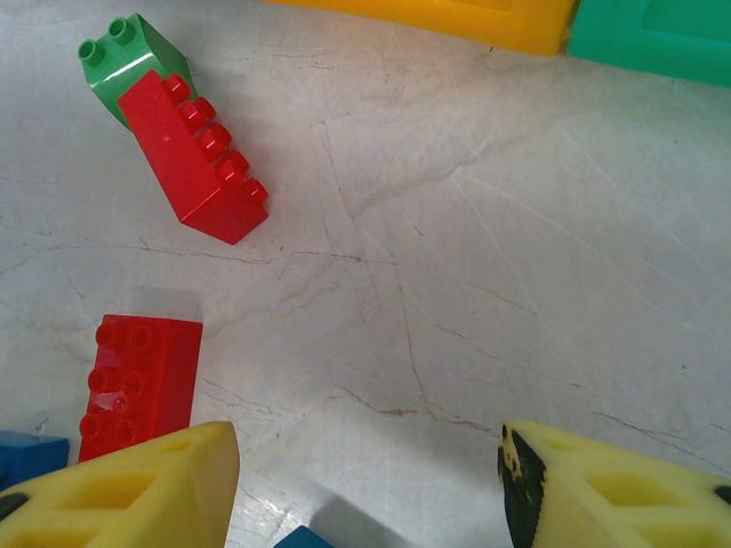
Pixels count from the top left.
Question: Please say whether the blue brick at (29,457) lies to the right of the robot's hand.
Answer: no

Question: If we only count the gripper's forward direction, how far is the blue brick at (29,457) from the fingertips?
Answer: 5.5 cm

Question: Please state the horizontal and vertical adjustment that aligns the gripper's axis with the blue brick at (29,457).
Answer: left: 13.0 cm and down: 6.7 cm

